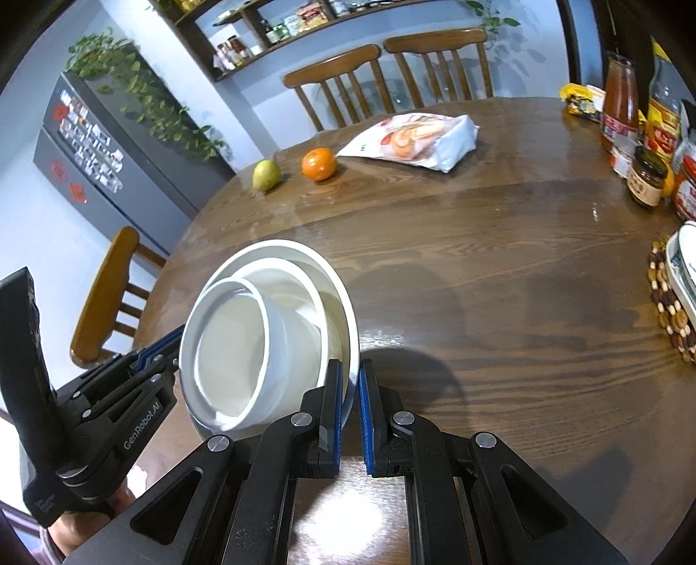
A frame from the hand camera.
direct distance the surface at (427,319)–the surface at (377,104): 1.24 meters
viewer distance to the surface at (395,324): 0.25 meters
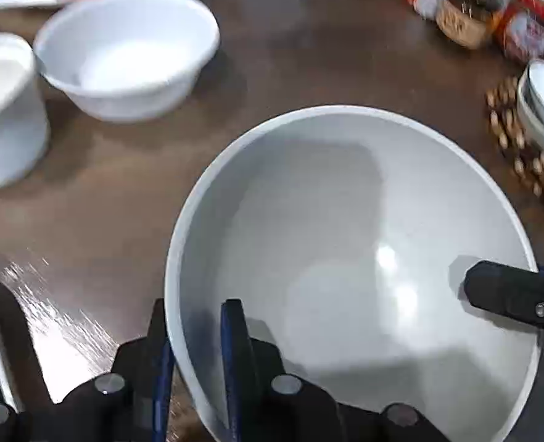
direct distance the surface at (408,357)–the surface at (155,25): 0.26 meters
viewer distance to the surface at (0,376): 0.12 meters
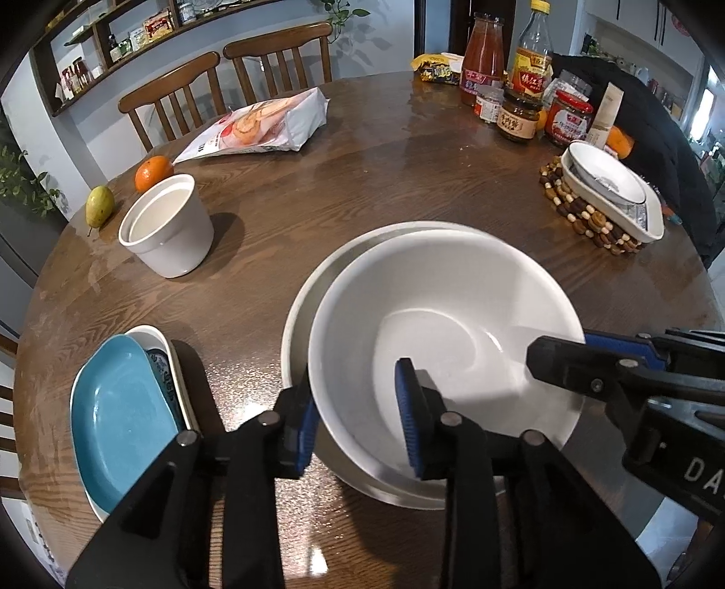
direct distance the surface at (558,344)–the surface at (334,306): 0.09 meters
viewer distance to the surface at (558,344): 0.09 meters
